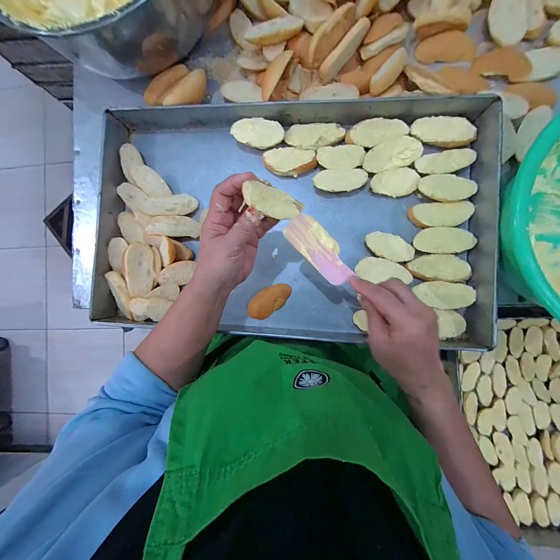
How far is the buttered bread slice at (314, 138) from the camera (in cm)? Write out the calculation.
Endpoints: (284, 136), (344, 136)
True span ≈ 9.9 cm
Span in the image = 344 − 284 = 60 px
Focal length ≈ 240 px
Distance = focal length × true span ÷ span in the image = 240 × 9.9 ÷ 60 = 39.6 cm
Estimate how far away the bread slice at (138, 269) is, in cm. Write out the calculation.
Endpoints: (136, 242), (143, 297)
True span ≈ 9.4 cm
Span in the image = √((143 − 136)² + (297 − 242)²) = 55 px
Distance = focal length × true span ÷ span in the image = 240 × 9.4 ÷ 55 = 41.0 cm
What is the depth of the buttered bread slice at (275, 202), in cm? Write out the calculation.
Endpoints: (241, 186), (300, 213)
True span ≈ 7.2 cm
Span in the image = √((300 − 241)² + (213 − 186)²) = 65 px
Distance = focal length × true span ÷ span in the image = 240 × 7.2 ÷ 65 = 26.6 cm
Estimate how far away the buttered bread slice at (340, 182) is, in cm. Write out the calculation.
Endpoints: (313, 181), (367, 180)
True span ≈ 9.0 cm
Span in the image = √((367 − 313)² + (181 − 180)²) = 54 px
Distance = focal length × true span ÷ span in the image = 240 × 9.0 ÷ 54 = 40.0 cm
